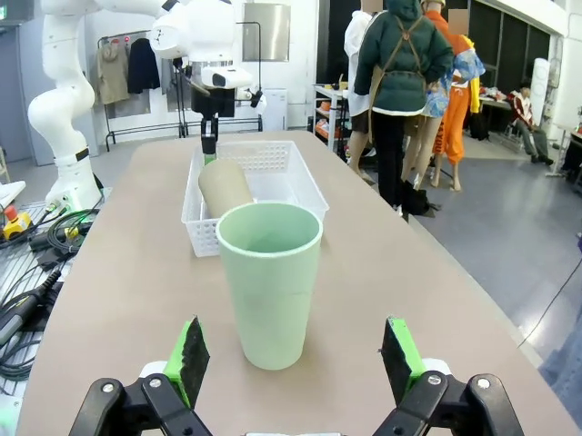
Say which is more distant from the camera: the basket seen at (x=305, y=186) or the tan cup seen at (x=222, y=184). Format: JSON
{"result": "basket"}
Please estimate how far the basket seen at (x=305, y=186) lies from the table seen at (x=137, y=273). (in cm) Format: JSON
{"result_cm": 32.0}
Could you estimate how much farther the table seen at (x=137, y=273) is from the camera than the green cup seen at (x=271, y=282)? (in cm) Format: JSON
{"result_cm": 20.0}
Depth-wise, which is further back, the spot at pixel (x=155, y=196) or the spot at pixel (x=297, y=258)? Format: JSON
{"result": "spot at pixel (x=155, y=196)"}
Please give distance of the tan cup seen at (x=222, y=184) from the green cup seen at (x=271, y=282). (in cm) Format: JSON
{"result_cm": 30.0}
Given the spot at pixel (x=13, y=153) and the spot at pixel (x=438, y=31), return the one farther from the camera. Format: JSON
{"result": "spot at pixel (x=13, y=153)"}
How much distance lies between the spot at pixel (x=438, y=31) and the spot at pixel (x=41, y=247), point to point? (in cm) Format: JSON
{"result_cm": 223.2}
From this vantage point, how far off is the spot at pixel (x=41, y=247)? (in cm) Format: JSON
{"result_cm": 69.7}
